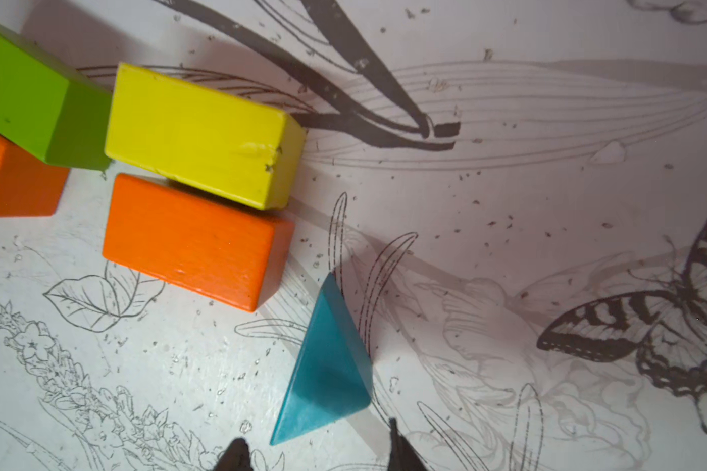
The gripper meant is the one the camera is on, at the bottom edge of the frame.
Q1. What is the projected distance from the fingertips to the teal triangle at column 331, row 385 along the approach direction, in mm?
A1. 23 millimetres

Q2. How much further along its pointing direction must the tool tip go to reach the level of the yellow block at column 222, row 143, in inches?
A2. 2.2 inches

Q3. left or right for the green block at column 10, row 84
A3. Left

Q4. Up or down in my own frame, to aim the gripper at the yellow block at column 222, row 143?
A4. Up

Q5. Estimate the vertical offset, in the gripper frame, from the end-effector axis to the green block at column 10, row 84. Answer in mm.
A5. Up by 87 millimetres

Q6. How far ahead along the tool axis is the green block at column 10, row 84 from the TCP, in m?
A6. 0.070 metres

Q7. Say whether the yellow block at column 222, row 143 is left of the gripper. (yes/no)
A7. Yes

